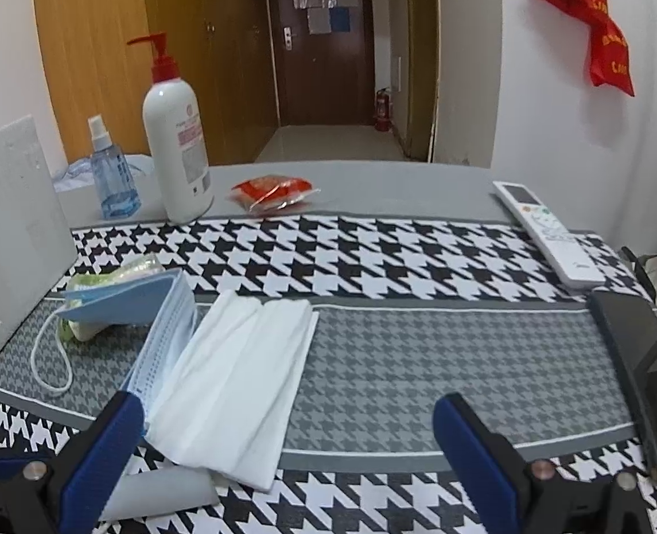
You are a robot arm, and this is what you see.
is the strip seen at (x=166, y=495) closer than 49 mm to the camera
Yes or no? no
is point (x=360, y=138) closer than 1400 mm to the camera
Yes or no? no
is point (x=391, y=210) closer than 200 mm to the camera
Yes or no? no
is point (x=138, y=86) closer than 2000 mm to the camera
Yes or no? yes
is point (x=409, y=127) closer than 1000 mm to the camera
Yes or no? no
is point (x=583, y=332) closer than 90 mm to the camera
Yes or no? no
